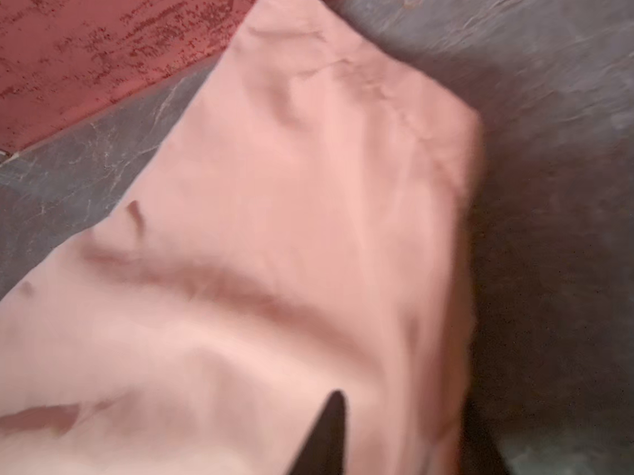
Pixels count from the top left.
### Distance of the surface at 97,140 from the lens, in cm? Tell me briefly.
Seen from the camera, the surface at 97,140 lies at a depth of 44 cm.

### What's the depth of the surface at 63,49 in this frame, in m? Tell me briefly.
The camera is separated from the surface at 63,49 by 0.41 m.

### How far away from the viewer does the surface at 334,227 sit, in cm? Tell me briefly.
The depth of the surface at 334,227 is 18 cm.

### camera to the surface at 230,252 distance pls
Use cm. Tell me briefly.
The surface at 230,252 is at a depth of 22 cm.

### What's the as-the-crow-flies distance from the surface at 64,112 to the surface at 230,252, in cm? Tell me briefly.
Measured in 3D, the distance from the surface at 64,112 to the surface at 230,252 is 45 cm.

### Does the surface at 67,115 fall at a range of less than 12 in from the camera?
nope

